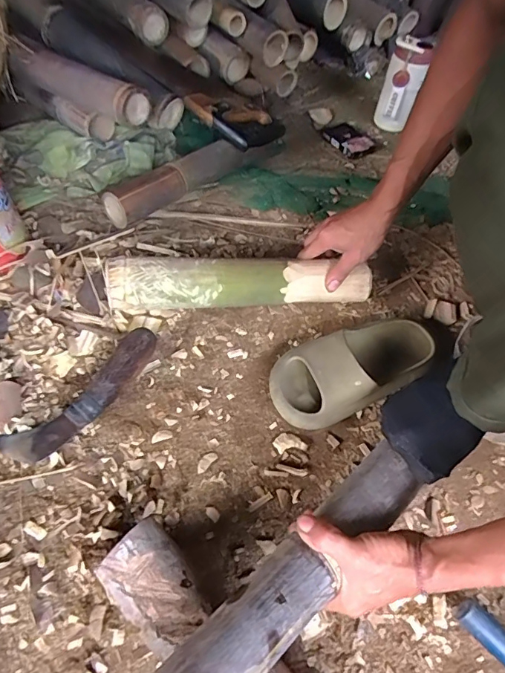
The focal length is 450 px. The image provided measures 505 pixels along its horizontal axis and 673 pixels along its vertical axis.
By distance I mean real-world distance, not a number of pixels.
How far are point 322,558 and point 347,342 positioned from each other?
28.8 cm

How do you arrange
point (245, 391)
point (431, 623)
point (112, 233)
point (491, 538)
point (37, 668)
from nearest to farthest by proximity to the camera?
point (491, 538)
point (37, 668)
point (431, 623)
point (245, 391)
point (112, 233)

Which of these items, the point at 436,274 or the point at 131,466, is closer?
the point at 131,466

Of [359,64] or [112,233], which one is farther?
[359,64]

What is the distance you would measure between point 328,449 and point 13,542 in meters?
0.355

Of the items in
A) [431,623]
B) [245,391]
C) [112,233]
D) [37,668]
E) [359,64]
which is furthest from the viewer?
[359,64]

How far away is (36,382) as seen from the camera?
56.6cm

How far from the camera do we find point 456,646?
44.1cm

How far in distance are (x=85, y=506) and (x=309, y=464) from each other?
0.255 m

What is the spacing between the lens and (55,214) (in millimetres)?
728

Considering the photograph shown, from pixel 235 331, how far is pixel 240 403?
4.43 inches

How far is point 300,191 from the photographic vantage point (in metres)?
0.802

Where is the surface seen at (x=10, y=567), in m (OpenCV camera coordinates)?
(-0.240, 0.230, 0.449)

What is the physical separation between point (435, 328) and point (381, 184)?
0.777 feet

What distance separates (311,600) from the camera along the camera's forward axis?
14.74 inches

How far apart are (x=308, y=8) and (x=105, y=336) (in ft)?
2.880

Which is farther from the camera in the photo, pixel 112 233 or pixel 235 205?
pixel 235 205

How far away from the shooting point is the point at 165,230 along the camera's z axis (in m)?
0.739

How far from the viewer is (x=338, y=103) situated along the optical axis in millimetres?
1004

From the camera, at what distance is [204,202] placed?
2.573ft

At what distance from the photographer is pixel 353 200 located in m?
0.817

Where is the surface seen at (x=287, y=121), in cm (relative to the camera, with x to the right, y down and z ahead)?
(7.2, -45.1, 95.0)

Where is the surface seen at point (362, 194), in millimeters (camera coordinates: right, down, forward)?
(199, -257, 821)
